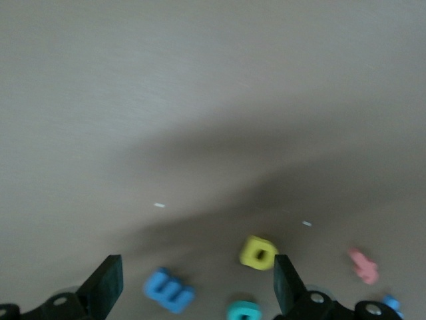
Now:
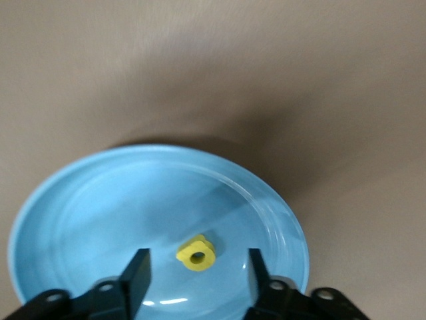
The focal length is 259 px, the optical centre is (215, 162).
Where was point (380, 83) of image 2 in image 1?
[27, 277]
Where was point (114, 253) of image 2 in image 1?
out of view
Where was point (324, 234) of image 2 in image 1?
out of view
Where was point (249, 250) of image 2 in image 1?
on the gripper
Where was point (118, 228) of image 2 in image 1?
out of view
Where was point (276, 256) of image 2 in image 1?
out of view
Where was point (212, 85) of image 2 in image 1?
out of view
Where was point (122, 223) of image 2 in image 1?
out of view
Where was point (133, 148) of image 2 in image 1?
out of view
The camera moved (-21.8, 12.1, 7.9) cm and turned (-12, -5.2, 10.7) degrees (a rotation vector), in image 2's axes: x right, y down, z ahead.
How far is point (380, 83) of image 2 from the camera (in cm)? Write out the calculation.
Match in image 1: (27, 277)
Lens distortion: small
Without the rotation = (27, 277) rotated by (12, 5.2, -10.7) degrees = (89, 239)
Parallax in x = 89 − 380 = -291 px
Pixels from centre = 89 − 215 = -126 px
Depth = (focal length × move right − pixels from centre × move ahead) ÷ parallax = (259 × (-21.8) − (-126) × 7.9) ÷ (-291) = (-5646.2 − (-995.4)) ÷ (-291) = -4650.8 ÷ (-291) = 16.0 cm
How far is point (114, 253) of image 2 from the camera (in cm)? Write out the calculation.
Match in image 1: out of view, so can't triangulate
Depth by eye ≈ 19.0 cm
